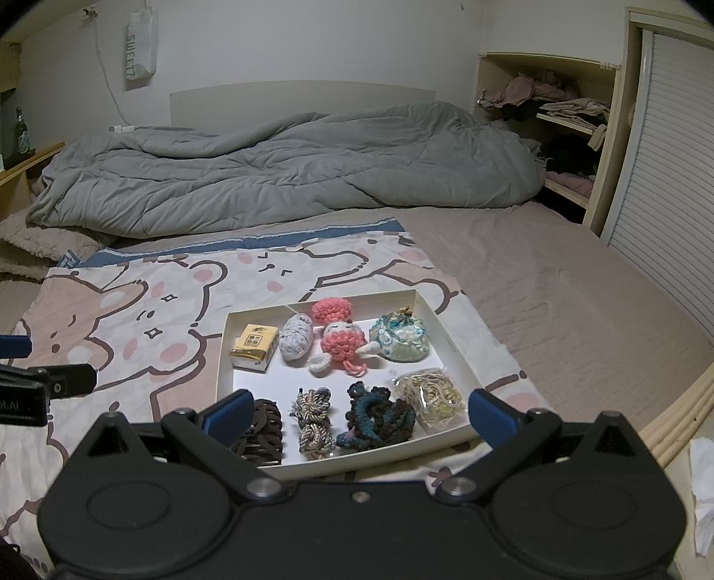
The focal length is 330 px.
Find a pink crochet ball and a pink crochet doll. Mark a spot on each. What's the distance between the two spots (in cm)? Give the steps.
Pink crochet ball: at (328, 311), depth ≈ 49.8 cm
Pink crochet doll: at (343, 341), depth ≈ 45.5 cm
Offset in the image plane ≈ 4.8 cm
Depth offset = 49.8 − 45.5 = 4.3 cm
Distance = √(offset in the image plane² + depth offset²) = √(4.8² + 4.3²) = 6.4 cm
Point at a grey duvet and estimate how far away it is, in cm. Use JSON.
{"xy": [145, 182], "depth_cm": 80.3}
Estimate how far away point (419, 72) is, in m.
1.231
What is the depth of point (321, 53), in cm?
108.5
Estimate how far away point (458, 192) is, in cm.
103.1
